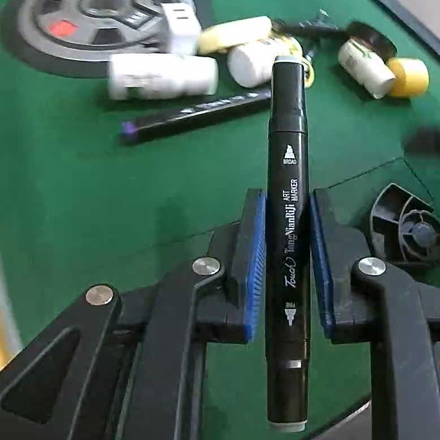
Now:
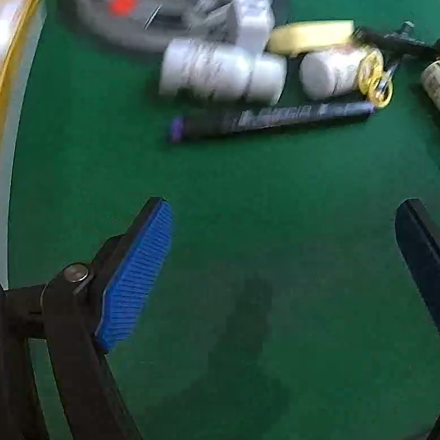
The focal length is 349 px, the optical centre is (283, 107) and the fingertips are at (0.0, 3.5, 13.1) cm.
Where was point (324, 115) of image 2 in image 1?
[255, 101]
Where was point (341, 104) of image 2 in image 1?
[269, 89]
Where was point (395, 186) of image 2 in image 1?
[328, 155]
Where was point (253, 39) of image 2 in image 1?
[184, 44]
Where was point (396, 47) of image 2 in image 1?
[312, 34]
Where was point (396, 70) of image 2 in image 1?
[314, 53]
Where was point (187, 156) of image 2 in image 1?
[142, 151]
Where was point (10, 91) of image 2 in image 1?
out of view
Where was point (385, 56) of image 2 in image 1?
[303, 43]
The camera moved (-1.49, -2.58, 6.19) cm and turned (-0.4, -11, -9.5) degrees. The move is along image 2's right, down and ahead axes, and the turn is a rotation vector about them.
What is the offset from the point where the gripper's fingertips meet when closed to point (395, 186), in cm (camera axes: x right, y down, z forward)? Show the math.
Same point in image 1: (328, 155)
Lens distortion: too large to triangulate
Estimated depth ≈ 22.9 cm
Right of the camera ≈ 7.7 cm
Down from the camera ≈ 5.5 cm
From the fingertips = (right, down, depth) − fingertips = (7.7, 5.5, 22.9) − (0.0, 3.5, 13.1) = (7.7, 2.0, 9.8) cm
Between the fingers? no
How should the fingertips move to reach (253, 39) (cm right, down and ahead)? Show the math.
Same point in image 1: (184, 44)
Lens distortion: too large to triangulate
Estimated depth ≈ 23.2 cm
Right of the camera = (x − centre x) × depth / focal length = (253 − 283) × 23.2 / 349 = -2.0 cm
Down from the camera = (y − centre y) × depth / focal length = (39 − 107) × 23.2 / 349 = -4.5 cm
From the fingertips = (right, down, depth) − fingertips = (-2.0, -4.5, 23.2) − (0.0, 3.5, 13.1) = (-2.0, -8.0, 10.1) cm
Between the fingers? no
